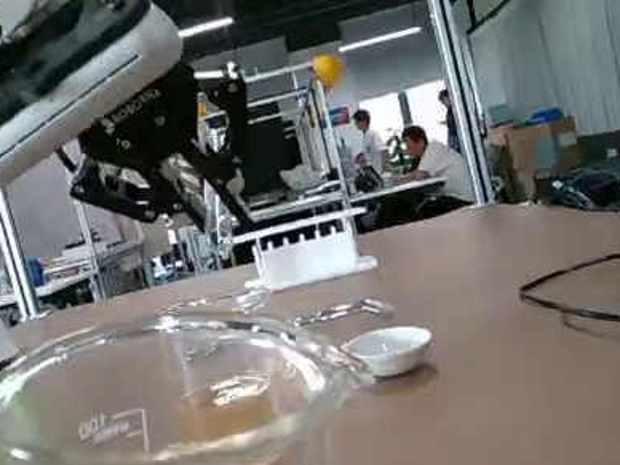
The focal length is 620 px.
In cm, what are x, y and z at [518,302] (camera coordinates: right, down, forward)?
(19.5, 6.7, 60.4)

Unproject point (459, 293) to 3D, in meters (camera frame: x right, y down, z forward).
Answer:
(0.163, 0.068, 0.702)

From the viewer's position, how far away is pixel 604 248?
2.490 feet

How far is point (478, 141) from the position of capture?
4.971 ft

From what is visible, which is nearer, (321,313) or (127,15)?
(127,15)

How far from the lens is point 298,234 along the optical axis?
1.056 meters

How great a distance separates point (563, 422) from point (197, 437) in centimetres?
27.9

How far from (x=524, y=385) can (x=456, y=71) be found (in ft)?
3.971

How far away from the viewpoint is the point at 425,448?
13.61 inches

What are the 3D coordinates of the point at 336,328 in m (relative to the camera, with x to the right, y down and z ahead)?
(0.027, 0.102, 0.662)

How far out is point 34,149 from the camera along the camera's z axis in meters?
0.298

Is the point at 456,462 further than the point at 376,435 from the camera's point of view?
No

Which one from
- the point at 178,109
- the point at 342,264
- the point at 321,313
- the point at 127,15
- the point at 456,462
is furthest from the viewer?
the point at 342,264

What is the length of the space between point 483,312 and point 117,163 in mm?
383

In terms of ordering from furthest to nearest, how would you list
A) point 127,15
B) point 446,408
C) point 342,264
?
1. point 342,264
2. point 446,408
3. point 127,15

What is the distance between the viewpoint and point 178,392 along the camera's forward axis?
4.98 inches

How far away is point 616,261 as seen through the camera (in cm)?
68.5

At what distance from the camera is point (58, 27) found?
0.287 metres

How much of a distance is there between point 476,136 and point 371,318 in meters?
0.959

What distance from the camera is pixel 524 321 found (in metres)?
0.541

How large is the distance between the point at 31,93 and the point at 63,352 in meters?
0.210

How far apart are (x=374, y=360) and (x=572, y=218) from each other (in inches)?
27.42

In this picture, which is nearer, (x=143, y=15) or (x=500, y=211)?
(x=143, y=15)
